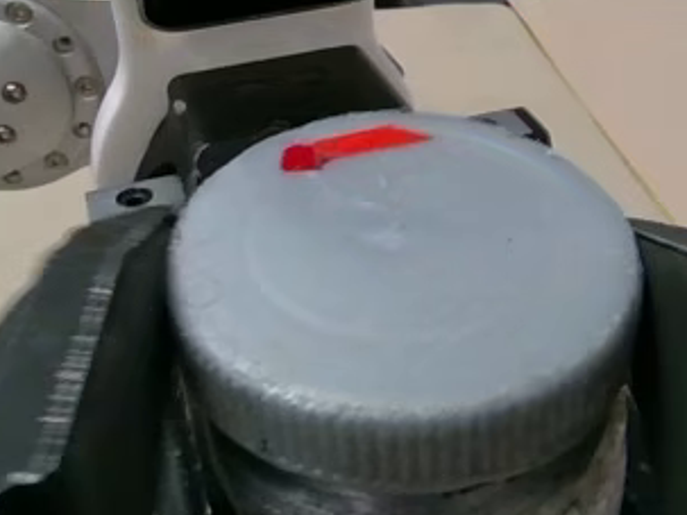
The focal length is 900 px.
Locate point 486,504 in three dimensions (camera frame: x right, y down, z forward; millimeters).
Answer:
(12, 21, 80)

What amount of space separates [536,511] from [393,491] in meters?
0.014

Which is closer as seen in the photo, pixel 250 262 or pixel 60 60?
pixel 250 262

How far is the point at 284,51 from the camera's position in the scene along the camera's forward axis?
14.9cm

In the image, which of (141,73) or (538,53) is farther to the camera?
(538,53)

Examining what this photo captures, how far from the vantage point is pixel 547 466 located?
8.0 cm

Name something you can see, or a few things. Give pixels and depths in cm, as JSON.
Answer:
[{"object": "lid", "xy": [402, 289], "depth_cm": 8.3}]

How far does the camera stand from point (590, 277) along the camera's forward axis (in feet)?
0.278

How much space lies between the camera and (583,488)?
0.280 ft

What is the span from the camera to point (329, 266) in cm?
8.6

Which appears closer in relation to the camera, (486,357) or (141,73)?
(486,357)

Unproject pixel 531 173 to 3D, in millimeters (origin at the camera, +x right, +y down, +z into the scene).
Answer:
(20, -9, 96)

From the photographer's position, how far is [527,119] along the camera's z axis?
0.503ft

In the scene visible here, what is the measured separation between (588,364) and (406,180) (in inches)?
1.10

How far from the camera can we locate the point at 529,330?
0.262 ft

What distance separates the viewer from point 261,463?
0.082 meters

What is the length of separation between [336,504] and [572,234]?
3.4 cm

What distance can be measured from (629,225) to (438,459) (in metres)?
0.035
